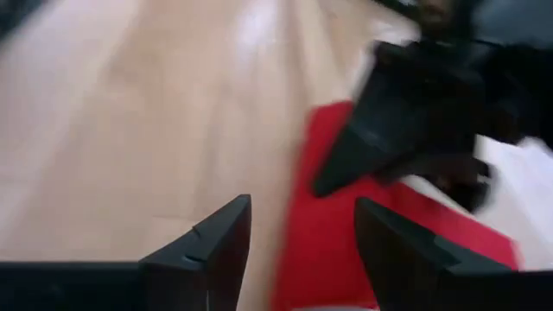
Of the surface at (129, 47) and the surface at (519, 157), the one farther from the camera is the surface at (519, 157).
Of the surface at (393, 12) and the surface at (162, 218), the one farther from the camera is the surface at (393, 12).
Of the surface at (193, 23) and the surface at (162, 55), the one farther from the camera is the surface at (193, 23).
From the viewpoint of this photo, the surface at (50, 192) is 0.120 m away.
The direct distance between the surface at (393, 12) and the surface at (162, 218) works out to 0.509 m.
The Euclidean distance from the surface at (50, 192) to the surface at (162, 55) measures 0.117 m.
